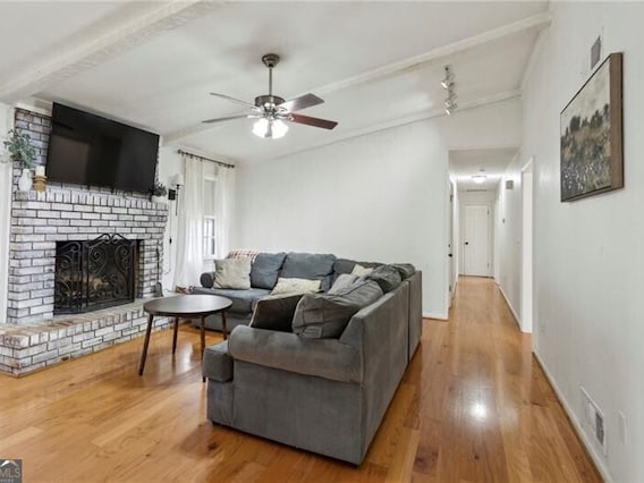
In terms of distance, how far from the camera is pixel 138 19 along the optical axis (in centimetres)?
240

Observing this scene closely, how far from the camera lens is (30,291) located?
3352mm

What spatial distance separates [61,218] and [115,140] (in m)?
1.04

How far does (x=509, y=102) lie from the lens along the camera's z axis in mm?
4701

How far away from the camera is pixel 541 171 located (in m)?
3.47

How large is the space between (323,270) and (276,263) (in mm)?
710

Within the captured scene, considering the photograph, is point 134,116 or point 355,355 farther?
point 134,116

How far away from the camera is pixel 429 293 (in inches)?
202

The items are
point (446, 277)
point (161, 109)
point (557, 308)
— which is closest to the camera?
point (557, 308)

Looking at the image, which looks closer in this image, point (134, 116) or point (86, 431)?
point (86, 431)

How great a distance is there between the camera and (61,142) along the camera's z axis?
3.50 meters

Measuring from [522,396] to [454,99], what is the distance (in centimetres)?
339

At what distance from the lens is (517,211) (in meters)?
5.02

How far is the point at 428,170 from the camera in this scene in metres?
5.15

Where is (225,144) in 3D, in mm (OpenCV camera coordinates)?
(-1473, -1469, 5413)

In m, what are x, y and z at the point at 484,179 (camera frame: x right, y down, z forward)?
(3.45, -1.31, 7.70)

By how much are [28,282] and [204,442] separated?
2591 millimetres

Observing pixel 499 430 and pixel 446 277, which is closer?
pixel 499 430

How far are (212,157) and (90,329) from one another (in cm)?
332

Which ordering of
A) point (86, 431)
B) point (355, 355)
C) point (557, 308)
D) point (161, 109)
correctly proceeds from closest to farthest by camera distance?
point (355, 355)
point (86, 431)
point (557, 308)
point (161, 109)

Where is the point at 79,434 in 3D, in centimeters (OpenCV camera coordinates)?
(-143, 114, 208)

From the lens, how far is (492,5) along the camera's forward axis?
2.81 metres

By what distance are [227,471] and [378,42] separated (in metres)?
3.31
